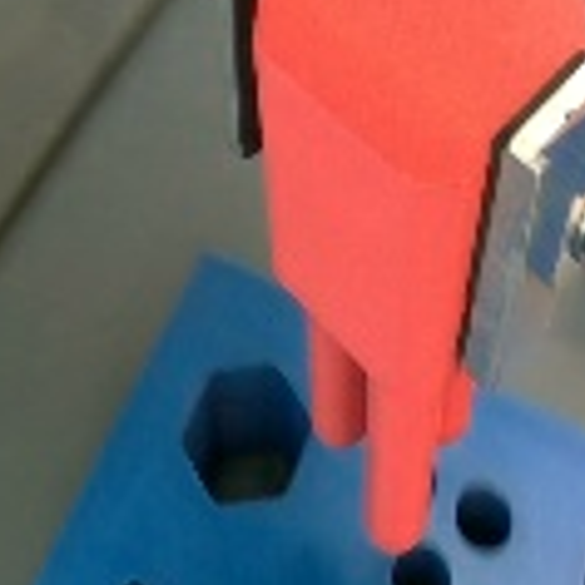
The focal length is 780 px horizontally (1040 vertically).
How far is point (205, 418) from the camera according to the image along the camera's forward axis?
0.903 ft

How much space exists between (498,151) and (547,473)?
15.7 centimetres

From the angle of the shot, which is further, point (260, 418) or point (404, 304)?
point (260, 418)

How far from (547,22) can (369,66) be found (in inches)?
1.20

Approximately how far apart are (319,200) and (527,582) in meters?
0.14

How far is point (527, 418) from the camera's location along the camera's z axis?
260 mm

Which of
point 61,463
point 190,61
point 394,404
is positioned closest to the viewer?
point 394,404

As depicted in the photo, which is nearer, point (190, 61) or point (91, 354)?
point (91, 354)

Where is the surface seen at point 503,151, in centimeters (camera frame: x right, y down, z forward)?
(3.1, -1.5, 11.4)

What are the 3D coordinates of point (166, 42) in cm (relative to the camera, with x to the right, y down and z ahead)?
(-6.8, -10.1, 43.2)

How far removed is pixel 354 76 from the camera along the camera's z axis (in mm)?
124

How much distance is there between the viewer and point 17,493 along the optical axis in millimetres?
306

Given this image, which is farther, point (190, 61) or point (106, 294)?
point (190, 61)

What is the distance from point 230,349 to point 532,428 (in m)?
0.11

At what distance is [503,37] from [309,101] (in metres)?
0.03

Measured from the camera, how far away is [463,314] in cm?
13.7

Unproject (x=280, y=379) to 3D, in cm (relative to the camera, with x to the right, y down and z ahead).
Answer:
(-0.4, 2.3, 27.3)

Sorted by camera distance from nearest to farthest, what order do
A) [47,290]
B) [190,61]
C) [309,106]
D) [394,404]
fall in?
[309,106] → [394,404] → [47,290] → [190,61]

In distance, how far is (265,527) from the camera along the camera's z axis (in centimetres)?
24.3

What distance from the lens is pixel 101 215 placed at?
373 mm

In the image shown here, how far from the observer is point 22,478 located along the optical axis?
30.9cm

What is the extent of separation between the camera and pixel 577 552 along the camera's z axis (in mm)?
237

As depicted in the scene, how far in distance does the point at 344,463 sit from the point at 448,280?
134 millimetres
